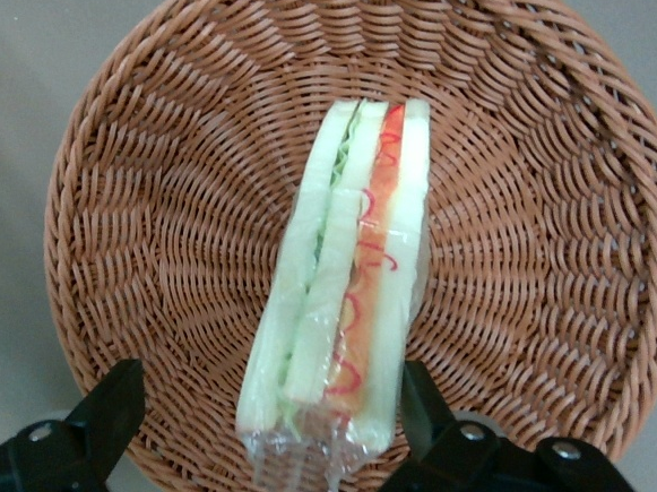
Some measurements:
Does the TCP fall short of the reddish-brown wicker basket near (160, 233) after 20 cm along its heading? Reply YES or NO.
NO.
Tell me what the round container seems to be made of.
Woven wicker
Please state the horizontal and vertical adjustment that aligns the gripper's axis with the sandwich near (345, 290).
The end effector points straight at the sandwich near (345, 290) after shifting 2 cm right and 3 cm up.
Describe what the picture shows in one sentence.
A plastic-wrapped sandwich with green and orange-red fillings lies in a round woven brown basket on a grey surface, with two black gripper fingers at the bottom edge.
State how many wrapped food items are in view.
One
